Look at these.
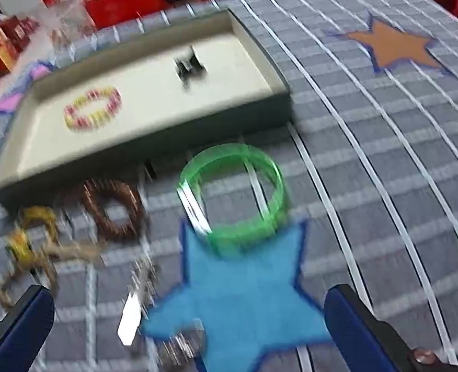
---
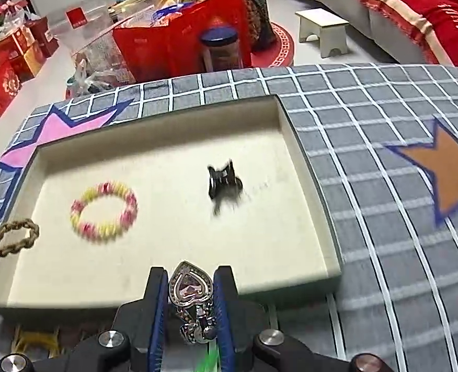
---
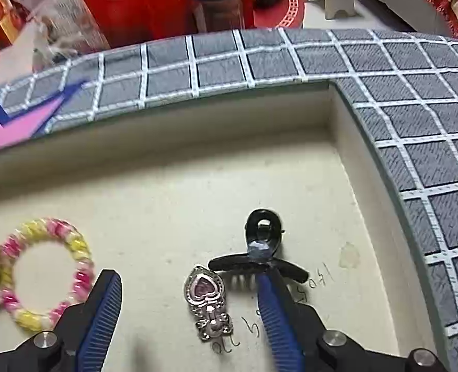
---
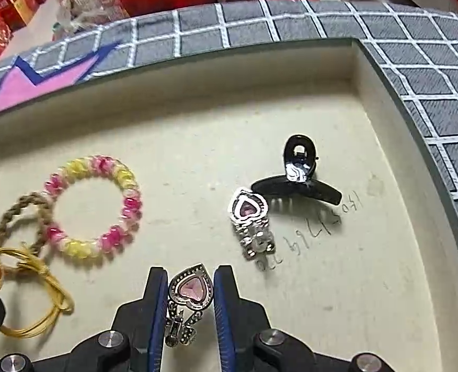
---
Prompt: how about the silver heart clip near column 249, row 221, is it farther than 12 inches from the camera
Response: No

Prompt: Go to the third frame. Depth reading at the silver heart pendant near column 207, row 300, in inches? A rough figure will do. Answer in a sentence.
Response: The silver heart pendant near column 207, row 300 has a depth from the camera of 5 inches.

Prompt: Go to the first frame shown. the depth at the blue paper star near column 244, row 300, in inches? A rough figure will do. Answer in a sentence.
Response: The blue paper star near column 244, row 300 is at a depth of 7 inches.

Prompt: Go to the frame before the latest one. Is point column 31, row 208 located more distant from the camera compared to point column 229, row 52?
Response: No

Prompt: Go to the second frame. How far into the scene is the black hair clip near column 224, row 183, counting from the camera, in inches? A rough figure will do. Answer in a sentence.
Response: The estimated depth of the black hair clip near column 224, row 183 from the camera is 11 inches.

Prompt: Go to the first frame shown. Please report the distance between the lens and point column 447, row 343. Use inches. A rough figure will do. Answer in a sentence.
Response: Looking through the camera, point column 447, row 343 is about 5 inches away.

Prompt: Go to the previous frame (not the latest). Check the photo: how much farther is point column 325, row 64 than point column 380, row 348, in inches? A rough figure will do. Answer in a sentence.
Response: The depth of point column 325, row 64 minus the depth of point column 380, row 348 comes out to 5 inches.

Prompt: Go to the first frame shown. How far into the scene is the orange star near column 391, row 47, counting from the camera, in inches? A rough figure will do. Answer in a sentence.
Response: The orange star near column 391, row 47 appears at a camera distance of 13 inches.

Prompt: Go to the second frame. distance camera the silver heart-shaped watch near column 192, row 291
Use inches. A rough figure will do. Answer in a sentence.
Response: The range from the camera to the silver heart-shaped watch near column 192, row 291 is 5 inches.

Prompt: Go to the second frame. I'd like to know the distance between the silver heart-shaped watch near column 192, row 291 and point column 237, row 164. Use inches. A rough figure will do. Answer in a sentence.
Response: From the silver heart-shaped watch near column 192, row 291 to point column 237, row 164 it is 8 inches.

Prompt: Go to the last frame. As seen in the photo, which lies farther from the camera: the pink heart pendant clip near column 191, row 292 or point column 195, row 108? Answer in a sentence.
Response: Of the pink heart pendant clip near column 191, row 292 and point column 195, row 108, the more distant from the viewpoint is point column 195, row 108.

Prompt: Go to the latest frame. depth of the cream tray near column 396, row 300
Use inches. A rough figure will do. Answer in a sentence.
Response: The camera is separated from the cream tray near column 396, row 300 by 5 inches.

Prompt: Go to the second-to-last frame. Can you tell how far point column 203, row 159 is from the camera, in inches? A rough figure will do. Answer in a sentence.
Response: The distance from the camera to point column 203, row 159 comes out to 7 inches.

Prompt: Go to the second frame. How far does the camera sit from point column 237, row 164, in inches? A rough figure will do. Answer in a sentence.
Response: Seen from the camera, point column 237, row 164 lies at a depth of 12 inches.

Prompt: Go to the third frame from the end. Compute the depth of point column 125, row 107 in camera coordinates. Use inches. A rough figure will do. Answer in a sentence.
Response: The distance from the camera to point column 125, row 107 comes out to 17 inches.

